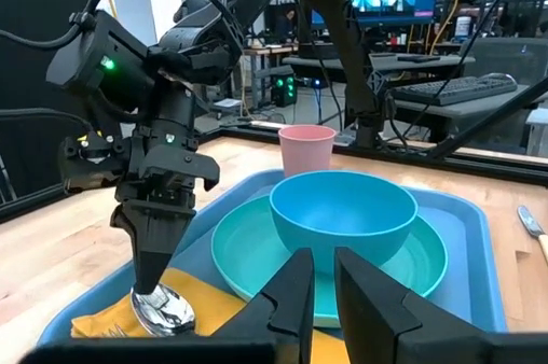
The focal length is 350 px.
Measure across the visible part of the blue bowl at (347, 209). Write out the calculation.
True size ≈ 14.4 cm
Edges: (277, 232), (416, 204)
Size in pixels = √((416 - 277)² + (232 - 204)²) = 142 px
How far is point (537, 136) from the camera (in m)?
2.060
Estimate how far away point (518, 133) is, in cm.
214.5
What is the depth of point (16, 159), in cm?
212.2
